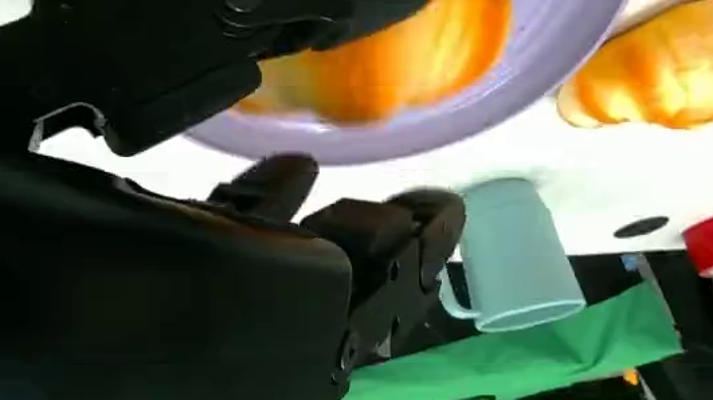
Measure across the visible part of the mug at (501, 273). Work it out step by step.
Actual size: about 11.1 cm
Endpoints: (468, 190), (524, 328)
Apparent size = sqrt((524 - 468)^2 + (328 - 190)^2) = 149 px
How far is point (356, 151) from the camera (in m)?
0.278
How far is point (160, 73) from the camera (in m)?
0.073
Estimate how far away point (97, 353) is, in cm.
5.3
